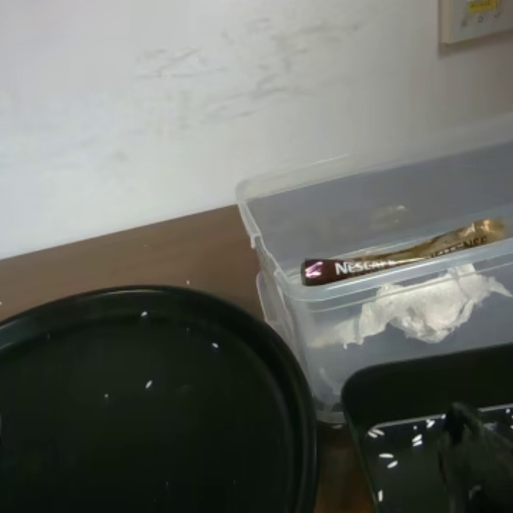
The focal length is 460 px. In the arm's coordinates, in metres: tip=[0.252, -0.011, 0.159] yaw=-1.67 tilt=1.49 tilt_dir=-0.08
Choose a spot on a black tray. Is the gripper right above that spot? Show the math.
Black tray: at (143, 384)
Going straight down, the gripper lands: below the image
Offset right in the image ≈ -0.097 m
Offset up in the image ≈ 0.198 m
Image right, in the arm's axes = (cos(yaw), sin(yaw)) = (cos(-1.67), sin(-1.67)) = (-0.099, -0.995)
Image up, in the arm's axes = (-sin(yaw), cos(yaw)) = (0.995, -0.099)
Move = offset right * image right + offset up * image up = -0.097 * (-0.099, -0.995) + 0.198 * (0.995, -0.099) = (0.207, 0.077) m
Target = tip + move = (0.252, -0.011) + (0.207, 0.077) = (0.459, 0.066) m
Length of the move = sqrt(0.207^2 + 0.077^2) = 0.221 m
Lined up (within 0.02 m)? 0.221 >= 0.02, so no
